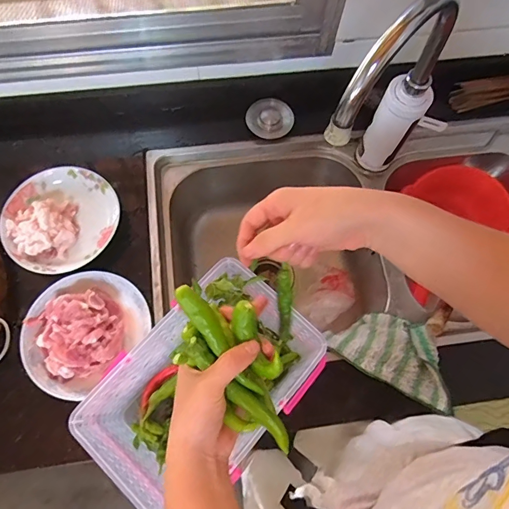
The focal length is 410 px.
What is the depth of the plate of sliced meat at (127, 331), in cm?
57.9
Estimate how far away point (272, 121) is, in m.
0.726
